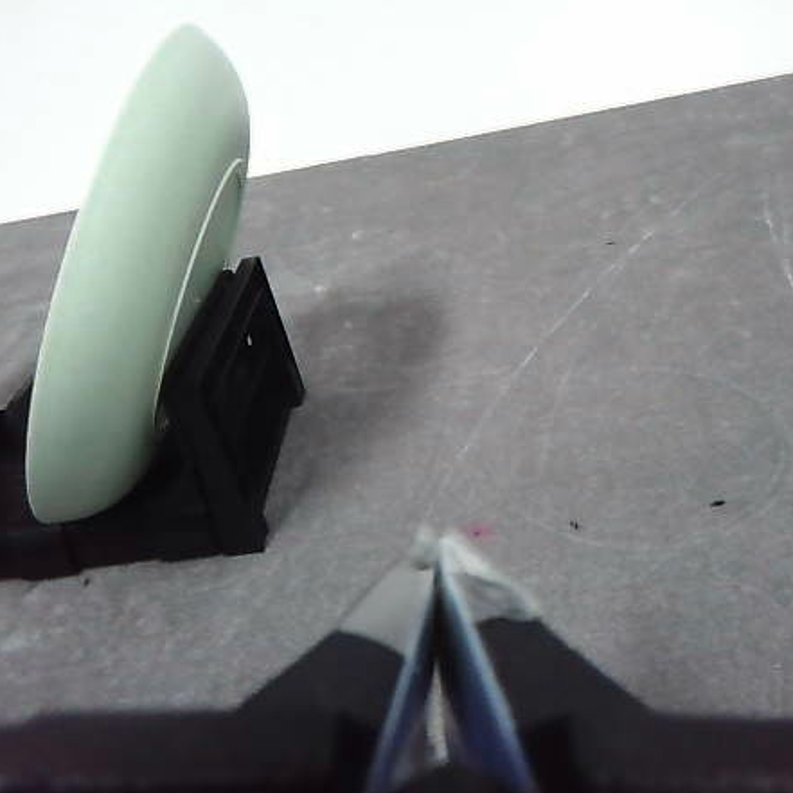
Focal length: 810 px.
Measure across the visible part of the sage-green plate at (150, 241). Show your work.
Physical size ≈ 17.9 cm
Edges: (44, 521), (222, 52)
Size in the image = sqrt((222 - 44)^2 + (521 - 52)^2) = 502 px
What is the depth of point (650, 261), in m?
0.468
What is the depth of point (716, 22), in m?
0.682
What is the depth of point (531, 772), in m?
0.071
